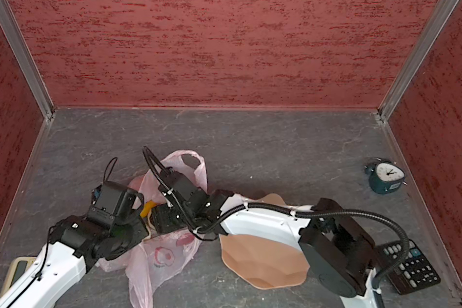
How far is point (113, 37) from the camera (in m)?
1.046
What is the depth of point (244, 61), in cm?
110.9
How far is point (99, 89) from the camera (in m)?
1.214
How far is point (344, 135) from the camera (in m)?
1.173
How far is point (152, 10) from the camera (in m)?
0.979
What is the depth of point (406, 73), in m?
1.133
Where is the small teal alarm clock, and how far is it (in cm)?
(386, 176), 101.7 cm
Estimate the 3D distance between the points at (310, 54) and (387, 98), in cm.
36.0
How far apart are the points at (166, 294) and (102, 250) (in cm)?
34.9
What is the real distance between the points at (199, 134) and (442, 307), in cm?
78.8
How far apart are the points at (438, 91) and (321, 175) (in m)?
0.408
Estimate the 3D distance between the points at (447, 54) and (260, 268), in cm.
77.3
